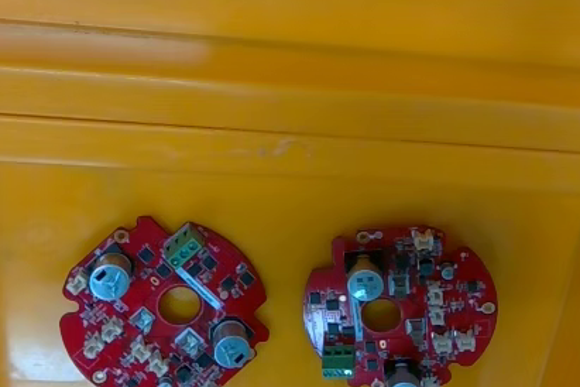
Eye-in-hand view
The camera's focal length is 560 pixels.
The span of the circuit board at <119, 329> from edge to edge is 3.6 in.
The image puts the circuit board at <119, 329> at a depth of 9.9 in.
